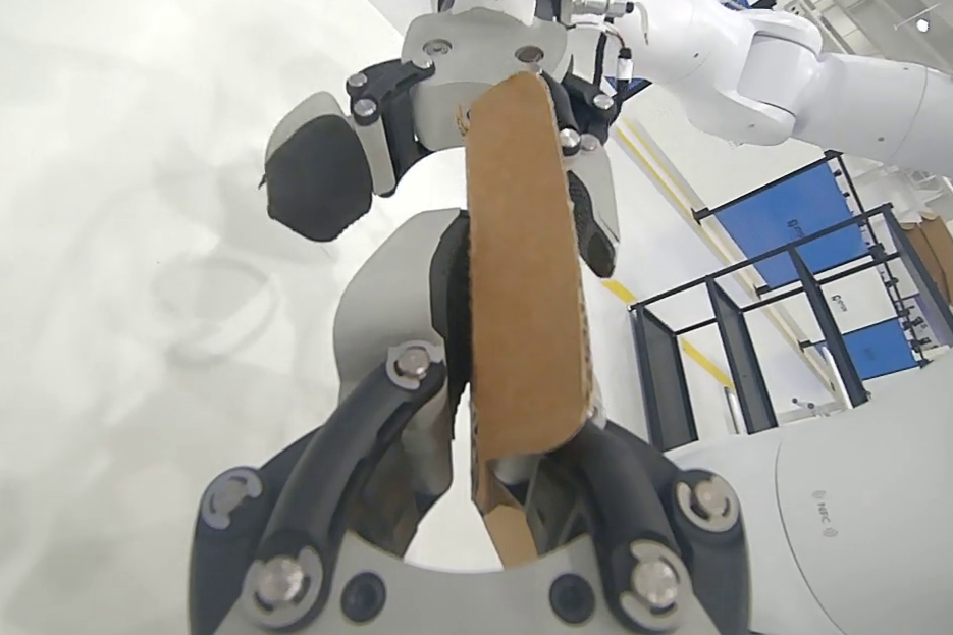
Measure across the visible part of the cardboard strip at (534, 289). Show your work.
True size ≈ 2.3 cm
Opposite edges: (470, 292), (582, 288)
Size in pixels = √((582 - 470)² + (292 - 288)²) = 112 px
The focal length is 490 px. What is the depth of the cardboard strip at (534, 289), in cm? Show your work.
Distance = focal length · true size / size in pixels = 490 · 2.3 / 112 = 10.1 cm
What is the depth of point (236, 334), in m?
0.29
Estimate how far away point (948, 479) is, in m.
0.33
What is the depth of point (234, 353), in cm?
28.8
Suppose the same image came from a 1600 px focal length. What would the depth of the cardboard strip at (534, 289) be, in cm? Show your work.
Distance = focal length · true size / size in pixels = 1600 · 2.3 / 112 = 32.9 cm
